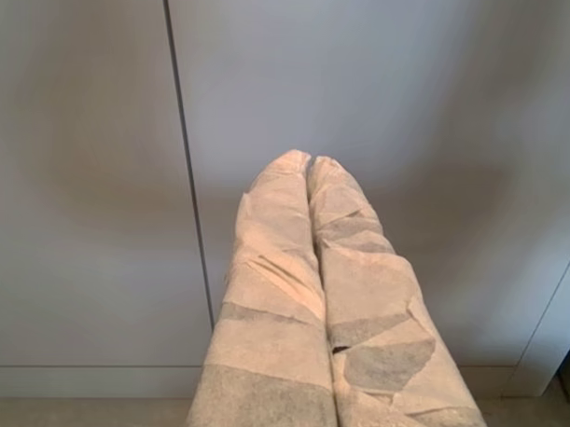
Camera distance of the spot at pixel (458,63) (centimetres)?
56.4 cm.

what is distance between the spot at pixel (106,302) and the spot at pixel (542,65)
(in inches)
22.8 in.

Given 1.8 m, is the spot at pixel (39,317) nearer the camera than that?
Yes.

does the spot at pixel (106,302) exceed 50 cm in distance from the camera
Yes.

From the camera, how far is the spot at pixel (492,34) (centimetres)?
54.3 cm.

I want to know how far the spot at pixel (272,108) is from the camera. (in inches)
23.1 in.

